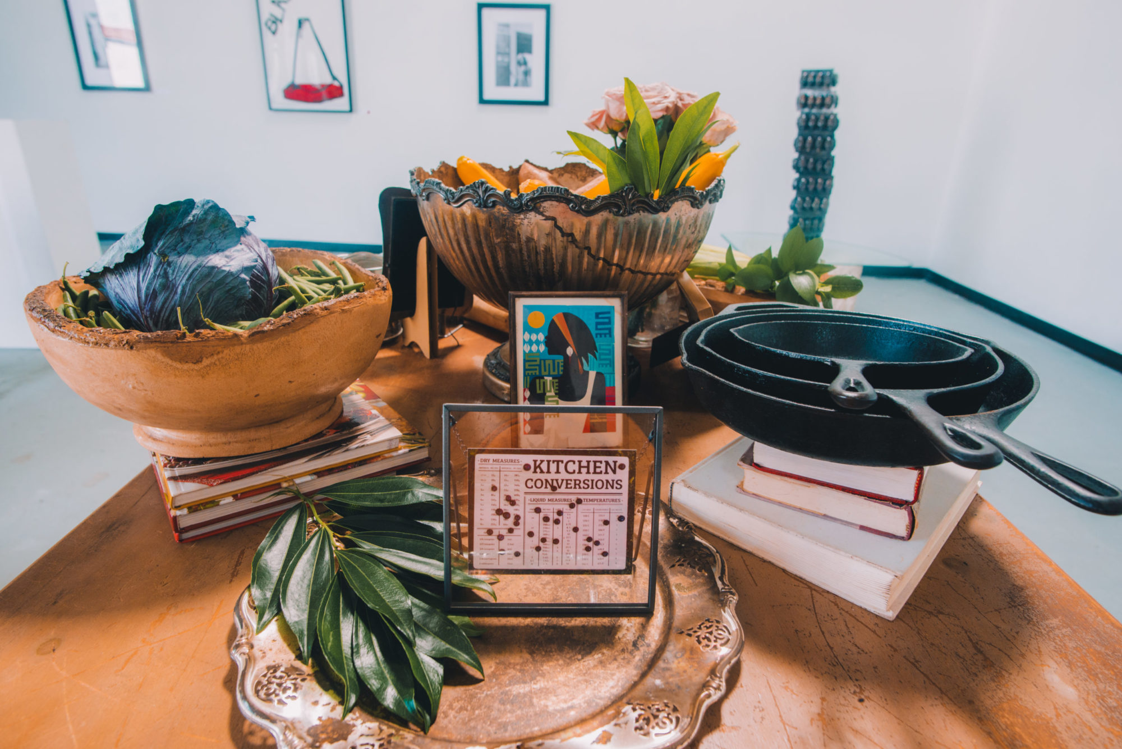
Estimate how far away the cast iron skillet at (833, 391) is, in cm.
40.6
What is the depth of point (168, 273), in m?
0.494
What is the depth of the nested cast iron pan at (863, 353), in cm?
49.8
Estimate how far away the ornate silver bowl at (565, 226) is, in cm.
61.2
